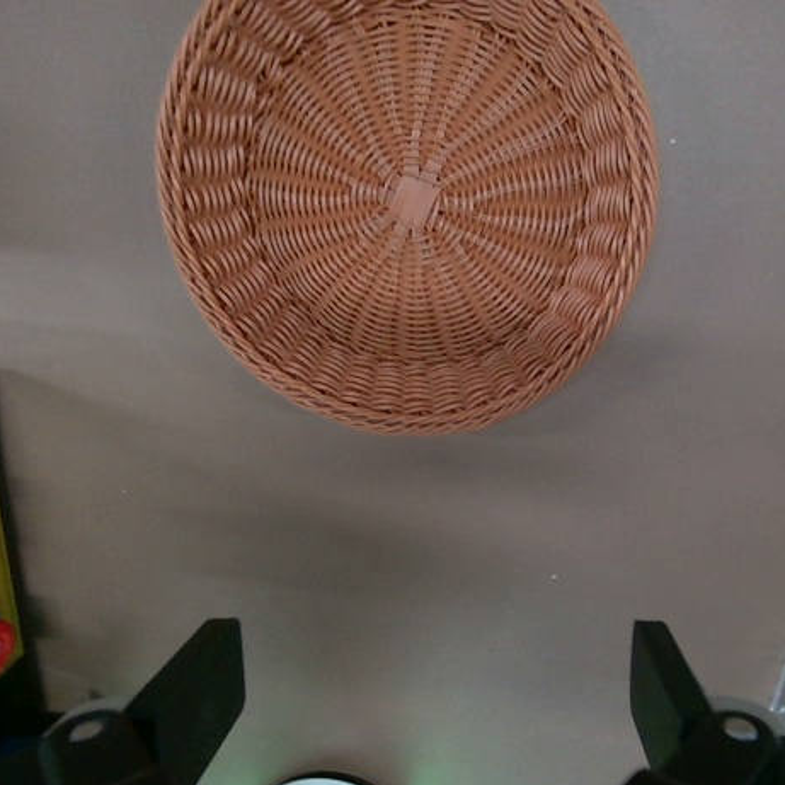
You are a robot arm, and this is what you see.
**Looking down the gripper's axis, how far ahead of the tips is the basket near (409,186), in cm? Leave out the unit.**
28.5

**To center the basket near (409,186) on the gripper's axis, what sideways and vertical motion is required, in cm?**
left by 3.8; up by 15.4

